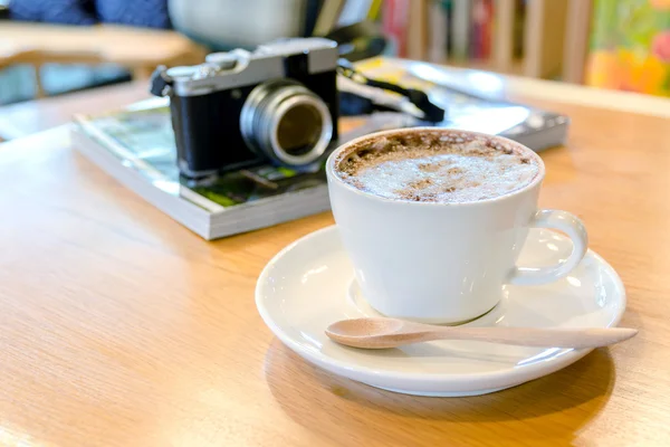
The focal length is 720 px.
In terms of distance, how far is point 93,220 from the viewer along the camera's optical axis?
2.17 ft

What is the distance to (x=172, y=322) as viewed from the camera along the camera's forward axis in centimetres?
49

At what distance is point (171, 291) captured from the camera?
0.53 metres

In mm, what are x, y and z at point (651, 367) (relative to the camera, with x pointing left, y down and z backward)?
(-185, 84, -419)

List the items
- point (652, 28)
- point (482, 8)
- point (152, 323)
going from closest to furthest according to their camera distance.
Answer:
point (152, 323) → point (652, 28) → point (482, 8)

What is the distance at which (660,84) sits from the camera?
1991 mm

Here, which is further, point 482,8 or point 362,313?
point 482,8

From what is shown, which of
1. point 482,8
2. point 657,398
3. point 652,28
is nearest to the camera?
point 657,398

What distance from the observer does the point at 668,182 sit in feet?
2.27

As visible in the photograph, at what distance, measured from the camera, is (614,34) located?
200 centimetres

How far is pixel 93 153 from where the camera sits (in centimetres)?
80

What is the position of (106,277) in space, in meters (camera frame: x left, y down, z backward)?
(0.18, 0.04, -0.56)

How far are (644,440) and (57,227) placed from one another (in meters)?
0.51

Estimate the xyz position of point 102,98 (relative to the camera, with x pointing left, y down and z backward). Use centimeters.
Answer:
(34, -18, -104)

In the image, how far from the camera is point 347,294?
0.48 meters

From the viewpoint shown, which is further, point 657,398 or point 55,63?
point 55,63

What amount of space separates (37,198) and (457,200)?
1.57 feet

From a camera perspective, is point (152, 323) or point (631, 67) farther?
point (631, 67)

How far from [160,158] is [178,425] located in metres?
0.40

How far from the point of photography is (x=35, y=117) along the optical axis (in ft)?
3.36

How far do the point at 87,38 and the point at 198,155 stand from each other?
1734 mm

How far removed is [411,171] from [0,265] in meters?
0.35

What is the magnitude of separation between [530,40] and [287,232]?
1775 mm
